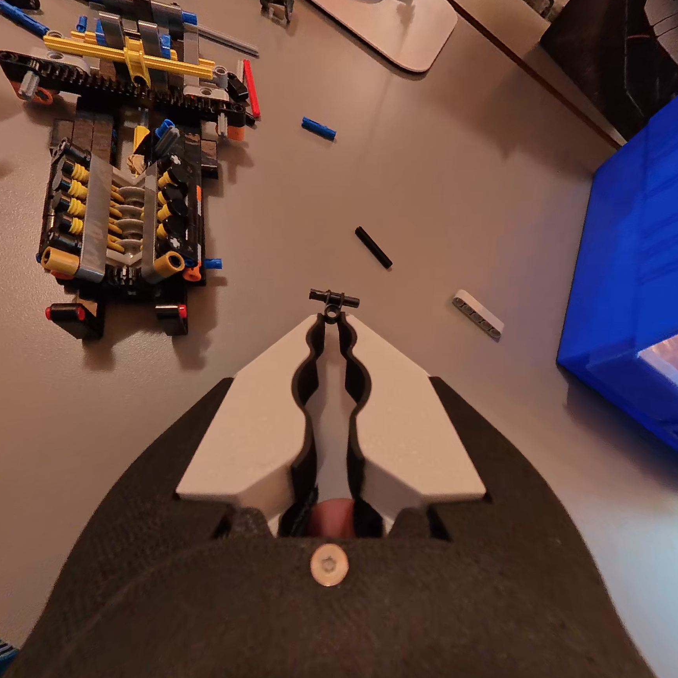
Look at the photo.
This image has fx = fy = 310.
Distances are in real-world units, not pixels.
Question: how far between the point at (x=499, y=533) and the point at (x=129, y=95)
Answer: Best guess: 22.5 cm.

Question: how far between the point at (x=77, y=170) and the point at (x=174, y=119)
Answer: Best guess: 7.6 cm.

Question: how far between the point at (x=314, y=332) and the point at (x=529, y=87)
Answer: Best guess: 43.2 cm.

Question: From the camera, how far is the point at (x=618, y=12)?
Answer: It's about 36.4 cm away.

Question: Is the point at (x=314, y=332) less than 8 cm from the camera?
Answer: no

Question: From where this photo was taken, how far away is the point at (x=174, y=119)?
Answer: It's 17.1 cm away.

